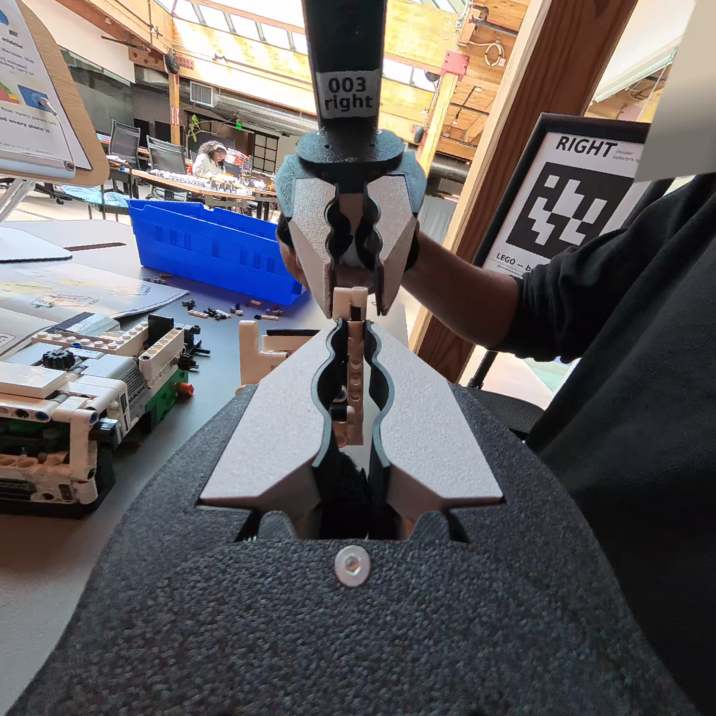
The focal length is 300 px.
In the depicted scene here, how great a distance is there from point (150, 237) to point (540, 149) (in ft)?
2.346

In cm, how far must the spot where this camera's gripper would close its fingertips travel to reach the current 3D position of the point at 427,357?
82.2

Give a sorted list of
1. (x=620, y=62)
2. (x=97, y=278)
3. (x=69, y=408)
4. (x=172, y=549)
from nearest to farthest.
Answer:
(x=172, y=549) < (x=69, y=408) < (x=97, y=278) < (x=620, y=62)

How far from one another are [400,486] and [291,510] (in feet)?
0.083

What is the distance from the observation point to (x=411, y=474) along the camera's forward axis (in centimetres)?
6.8

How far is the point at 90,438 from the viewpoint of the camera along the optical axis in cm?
15.1

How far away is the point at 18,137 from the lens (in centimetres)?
37.7

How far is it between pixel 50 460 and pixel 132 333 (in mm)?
96

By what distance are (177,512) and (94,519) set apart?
0.160 m

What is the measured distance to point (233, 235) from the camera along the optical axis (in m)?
0.468

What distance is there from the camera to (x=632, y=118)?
10.958 ft

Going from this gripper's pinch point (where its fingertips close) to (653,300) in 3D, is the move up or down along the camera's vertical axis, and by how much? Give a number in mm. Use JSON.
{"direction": "up", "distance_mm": 35}

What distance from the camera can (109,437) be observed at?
15.4cm

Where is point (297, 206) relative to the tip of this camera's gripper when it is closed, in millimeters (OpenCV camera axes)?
(-35, -73, 21)

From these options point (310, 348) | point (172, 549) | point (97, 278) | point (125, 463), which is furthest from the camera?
point (97, 278)

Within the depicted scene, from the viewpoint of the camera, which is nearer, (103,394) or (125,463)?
(103,394)

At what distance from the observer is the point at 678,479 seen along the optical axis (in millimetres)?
185

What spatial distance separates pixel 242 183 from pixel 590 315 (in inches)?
176.85

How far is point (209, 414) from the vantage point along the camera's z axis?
0.256 meters

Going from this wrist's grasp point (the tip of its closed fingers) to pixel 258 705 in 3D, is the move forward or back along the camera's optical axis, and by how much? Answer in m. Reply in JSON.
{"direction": "back", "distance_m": 0.116}

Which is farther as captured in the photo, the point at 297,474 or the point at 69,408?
the point at 69,408

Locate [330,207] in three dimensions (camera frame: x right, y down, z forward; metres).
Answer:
(-0.016, -0.088, 0.175)

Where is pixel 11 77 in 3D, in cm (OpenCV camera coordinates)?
(-43.8, -35.5, 38.0)

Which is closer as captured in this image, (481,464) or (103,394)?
(481,464)

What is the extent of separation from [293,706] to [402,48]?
19.480 ft

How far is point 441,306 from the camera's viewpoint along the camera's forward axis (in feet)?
1.211

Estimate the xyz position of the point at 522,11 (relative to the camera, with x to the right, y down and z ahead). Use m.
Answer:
(1.874, -3.954, 3.427)
